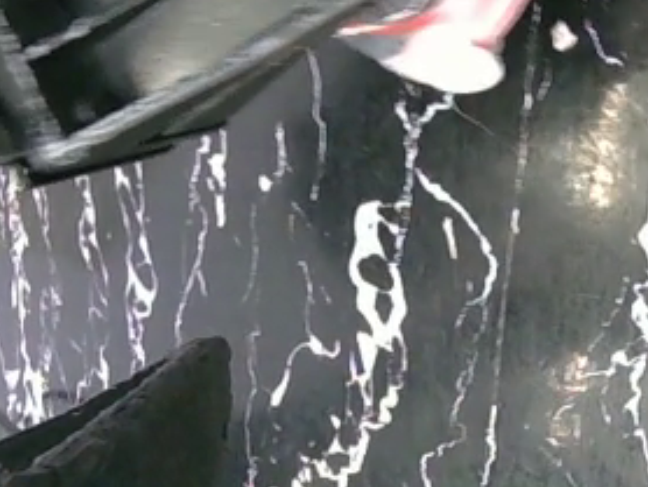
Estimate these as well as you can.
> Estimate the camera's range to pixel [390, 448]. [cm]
Its depth is about 28.2 cm.
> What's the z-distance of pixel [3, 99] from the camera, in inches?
Approximately 8.3 in.
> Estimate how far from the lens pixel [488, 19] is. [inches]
Maybe 7.1 in.
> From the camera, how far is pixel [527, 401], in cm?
Roughly 23.2 cm from the viewpoint.
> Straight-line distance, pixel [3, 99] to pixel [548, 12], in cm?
About 12.3 cm.
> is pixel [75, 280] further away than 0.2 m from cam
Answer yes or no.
Yes.
